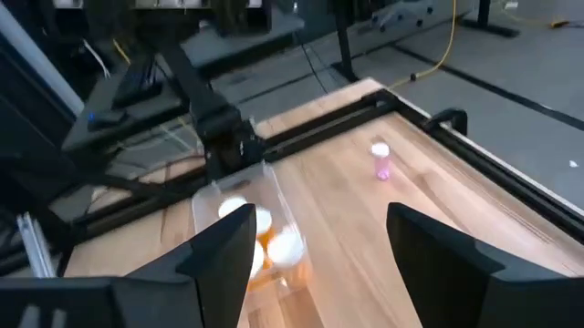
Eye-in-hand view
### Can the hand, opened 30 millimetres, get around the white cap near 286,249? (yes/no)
no

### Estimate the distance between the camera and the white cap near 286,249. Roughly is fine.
368 millimetres, roughly.

